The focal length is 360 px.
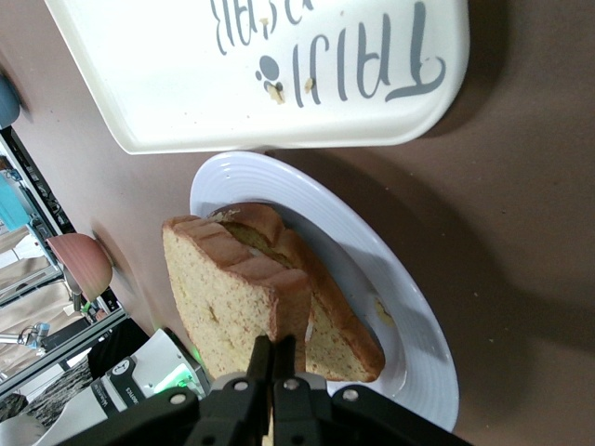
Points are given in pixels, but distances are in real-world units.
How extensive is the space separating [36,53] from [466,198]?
589 mm

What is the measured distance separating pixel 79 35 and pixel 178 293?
0.280 meters

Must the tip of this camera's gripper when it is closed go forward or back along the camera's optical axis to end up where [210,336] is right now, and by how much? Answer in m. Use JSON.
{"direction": "forward", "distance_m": 0.055}

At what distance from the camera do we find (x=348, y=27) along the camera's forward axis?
146mm

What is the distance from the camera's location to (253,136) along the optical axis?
0.740ft

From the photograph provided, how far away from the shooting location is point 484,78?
122 millimetres

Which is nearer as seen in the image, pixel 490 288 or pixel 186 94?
pixel 490 288

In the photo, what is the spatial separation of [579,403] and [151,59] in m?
0.332

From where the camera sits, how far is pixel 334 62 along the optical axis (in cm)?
15.8

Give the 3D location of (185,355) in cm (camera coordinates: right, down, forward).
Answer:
(-25.2, 29.0, 79.1)

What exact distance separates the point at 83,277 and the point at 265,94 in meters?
0.873

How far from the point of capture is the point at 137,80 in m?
0.304

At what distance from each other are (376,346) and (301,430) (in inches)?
5.89

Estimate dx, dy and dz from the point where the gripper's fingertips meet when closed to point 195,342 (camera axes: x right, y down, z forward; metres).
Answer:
(-0.062, 0.023, 0.087)

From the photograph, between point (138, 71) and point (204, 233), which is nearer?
point (204, 233)

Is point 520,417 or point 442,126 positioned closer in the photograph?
point 442,126

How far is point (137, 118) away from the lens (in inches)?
13.57

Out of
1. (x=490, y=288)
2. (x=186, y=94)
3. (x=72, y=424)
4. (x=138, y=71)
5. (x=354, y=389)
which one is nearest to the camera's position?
(x=354, y=389)

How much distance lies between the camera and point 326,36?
15.5cm

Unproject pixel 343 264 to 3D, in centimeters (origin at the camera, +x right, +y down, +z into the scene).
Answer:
(2.7, 2.4, 22.1)

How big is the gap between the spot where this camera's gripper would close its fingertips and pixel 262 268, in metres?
0.041

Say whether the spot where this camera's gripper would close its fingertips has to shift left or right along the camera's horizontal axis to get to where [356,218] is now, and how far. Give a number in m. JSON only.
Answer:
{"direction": "right", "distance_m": 0.035}

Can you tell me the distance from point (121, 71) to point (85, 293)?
74.0cm

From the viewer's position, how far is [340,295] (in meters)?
0.226

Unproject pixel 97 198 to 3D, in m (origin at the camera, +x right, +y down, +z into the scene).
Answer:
(-0.385, -0.050, 0.680)

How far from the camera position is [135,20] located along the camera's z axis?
26.0 centimetres

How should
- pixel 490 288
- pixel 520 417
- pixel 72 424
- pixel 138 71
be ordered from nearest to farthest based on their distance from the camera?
pixel 490 288
pixel 520 417
pixel 138 71
pixel 72 424
